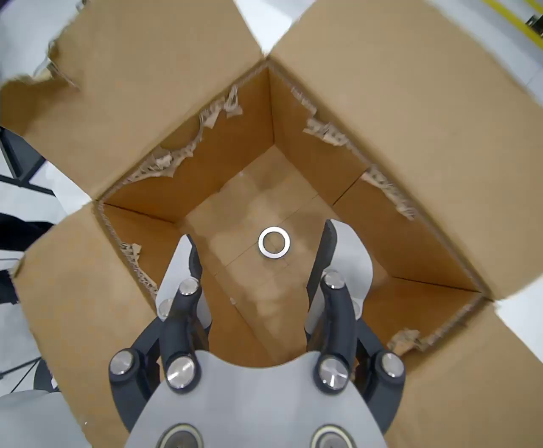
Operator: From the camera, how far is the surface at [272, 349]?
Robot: 32.2cm
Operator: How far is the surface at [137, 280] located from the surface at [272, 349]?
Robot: 23.2cm
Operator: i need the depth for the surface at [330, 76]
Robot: 19.0cm
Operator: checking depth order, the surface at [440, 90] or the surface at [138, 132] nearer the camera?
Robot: the surface at [440, 90]
